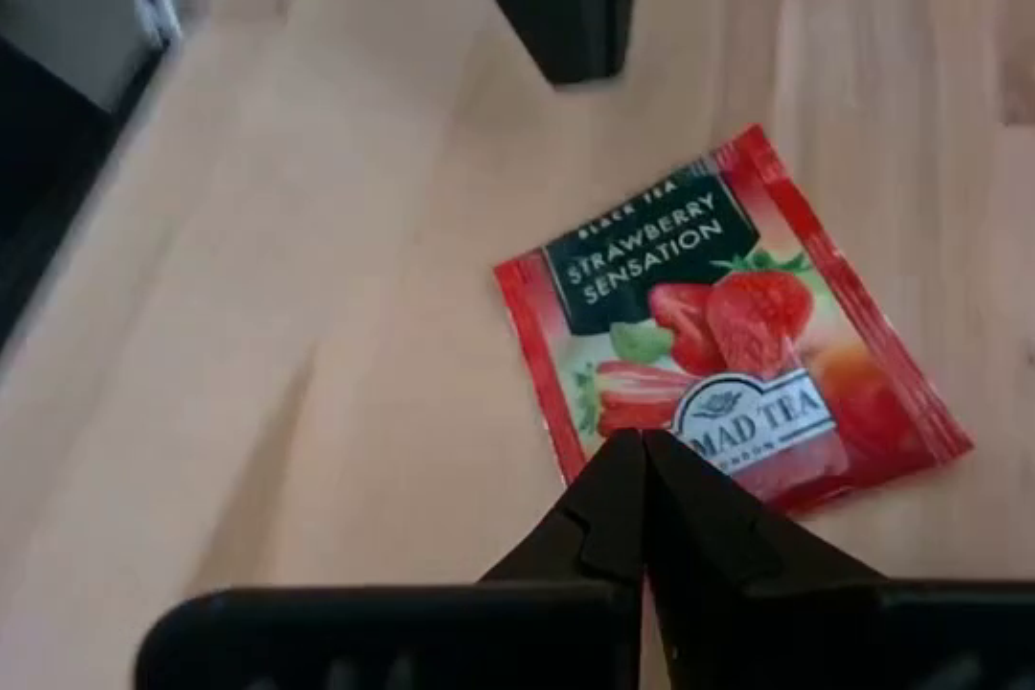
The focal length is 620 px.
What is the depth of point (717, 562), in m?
0.062
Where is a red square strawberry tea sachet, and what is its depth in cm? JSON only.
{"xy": [721, 328], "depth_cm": 12.2}
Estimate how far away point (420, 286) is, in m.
0.152
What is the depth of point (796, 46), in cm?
14.4
